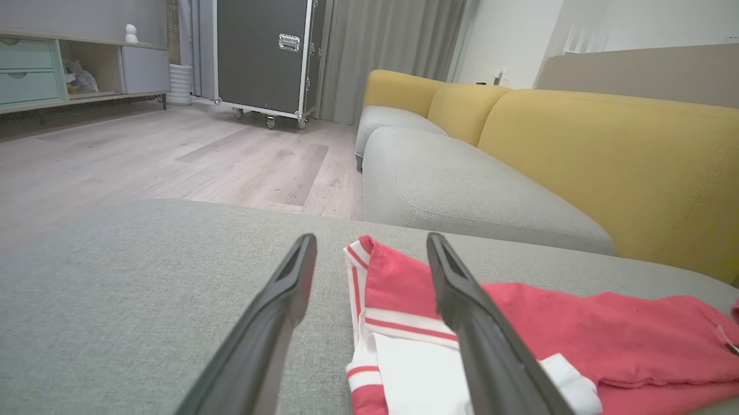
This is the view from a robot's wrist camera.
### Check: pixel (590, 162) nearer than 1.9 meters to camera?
yes

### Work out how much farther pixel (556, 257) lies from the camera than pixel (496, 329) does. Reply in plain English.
Estimated 0.336 meters.

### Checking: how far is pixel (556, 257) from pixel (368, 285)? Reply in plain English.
~0.339 meters

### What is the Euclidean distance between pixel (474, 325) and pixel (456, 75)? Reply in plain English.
roughly 3.499 meters

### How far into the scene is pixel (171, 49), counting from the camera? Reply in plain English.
2.506 meters.

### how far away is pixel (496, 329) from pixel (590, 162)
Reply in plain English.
Roughly 1.004 meters in a straight line.

